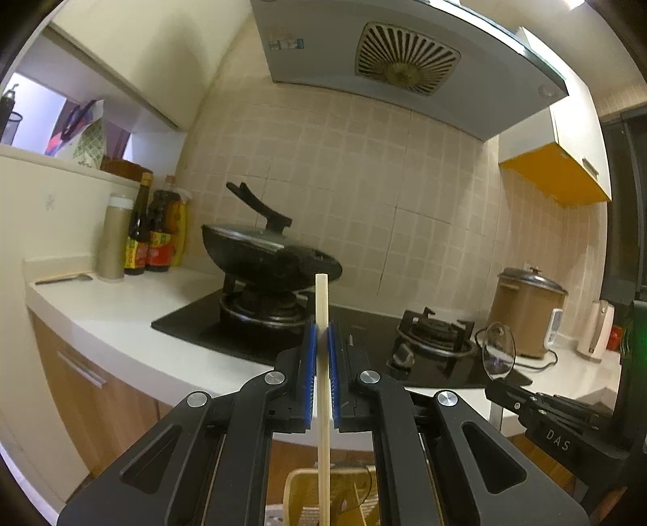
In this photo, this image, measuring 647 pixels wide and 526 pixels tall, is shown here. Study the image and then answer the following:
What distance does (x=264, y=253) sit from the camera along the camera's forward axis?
395mm

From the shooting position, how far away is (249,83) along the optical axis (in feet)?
2.443

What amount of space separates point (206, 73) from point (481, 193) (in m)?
1.177

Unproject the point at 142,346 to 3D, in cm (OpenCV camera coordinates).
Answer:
(-23.9, 10.4, 25.2)

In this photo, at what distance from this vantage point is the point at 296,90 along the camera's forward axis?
75.5 centimetres

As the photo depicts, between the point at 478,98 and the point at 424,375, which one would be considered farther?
the point at 478,98

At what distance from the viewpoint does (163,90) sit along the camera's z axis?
19.81 inches

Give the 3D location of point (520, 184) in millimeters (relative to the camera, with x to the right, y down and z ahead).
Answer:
(877, -372, 803)

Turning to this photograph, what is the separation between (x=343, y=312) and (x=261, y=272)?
1.025 ft

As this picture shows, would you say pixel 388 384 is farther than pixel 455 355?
No

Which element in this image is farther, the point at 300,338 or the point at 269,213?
the point at 269,213

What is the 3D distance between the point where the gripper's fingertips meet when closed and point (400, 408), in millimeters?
74

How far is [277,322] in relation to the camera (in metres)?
0.463

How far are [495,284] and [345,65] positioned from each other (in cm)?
100.0

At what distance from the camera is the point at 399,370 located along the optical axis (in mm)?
369

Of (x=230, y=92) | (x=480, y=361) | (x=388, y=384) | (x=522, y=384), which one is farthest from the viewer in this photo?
(x=230, y=92)

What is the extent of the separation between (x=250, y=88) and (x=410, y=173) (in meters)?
0.690

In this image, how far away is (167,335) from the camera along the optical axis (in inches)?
12.08

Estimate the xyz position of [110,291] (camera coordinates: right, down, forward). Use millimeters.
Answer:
(-438, 48, 370)

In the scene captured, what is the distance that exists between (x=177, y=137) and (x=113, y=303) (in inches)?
27.71

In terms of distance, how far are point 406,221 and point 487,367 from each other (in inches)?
21.68

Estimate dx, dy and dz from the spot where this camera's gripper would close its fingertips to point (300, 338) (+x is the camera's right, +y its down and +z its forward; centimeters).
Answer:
(-4.1, 9.1, 30.1)

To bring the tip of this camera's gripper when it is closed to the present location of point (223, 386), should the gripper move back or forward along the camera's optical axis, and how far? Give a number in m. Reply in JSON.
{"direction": "forward", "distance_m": 0.112}

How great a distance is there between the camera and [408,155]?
79.0 centimetres

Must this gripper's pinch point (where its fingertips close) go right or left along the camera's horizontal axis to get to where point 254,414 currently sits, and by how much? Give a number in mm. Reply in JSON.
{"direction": "left", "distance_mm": 19}

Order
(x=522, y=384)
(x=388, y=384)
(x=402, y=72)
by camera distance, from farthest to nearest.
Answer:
1. (x=402, y=72)
2. (x=522, y=384)
3. (x=388, y=384)

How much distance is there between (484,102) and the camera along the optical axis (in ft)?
1.845
